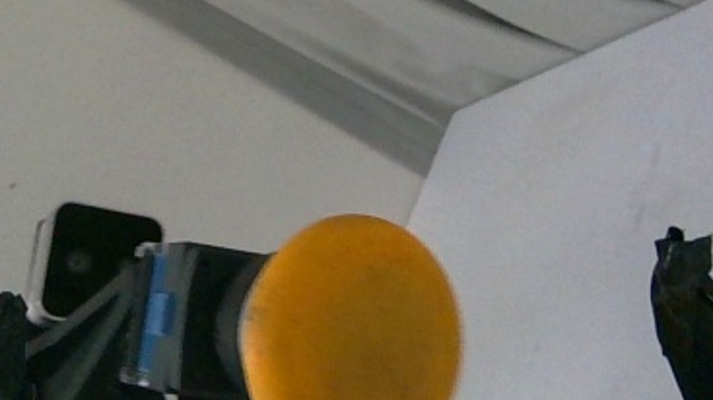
What's the spacing between the jaw tips and the round cap near <354, 344>?

0.02 metres

